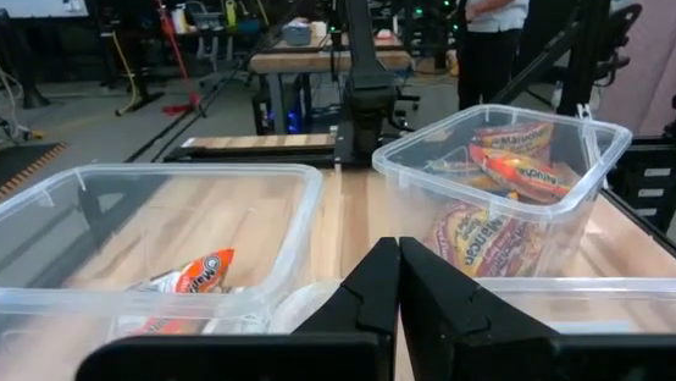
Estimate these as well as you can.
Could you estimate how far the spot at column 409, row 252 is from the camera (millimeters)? about 93 millimeters
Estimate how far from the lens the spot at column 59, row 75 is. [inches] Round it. about 190 inches
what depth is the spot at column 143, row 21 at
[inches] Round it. about 163 inches
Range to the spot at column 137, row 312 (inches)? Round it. about 9 inches
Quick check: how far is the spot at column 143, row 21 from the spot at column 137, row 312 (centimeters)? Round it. about 470 centimeters
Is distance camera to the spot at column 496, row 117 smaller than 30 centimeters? no
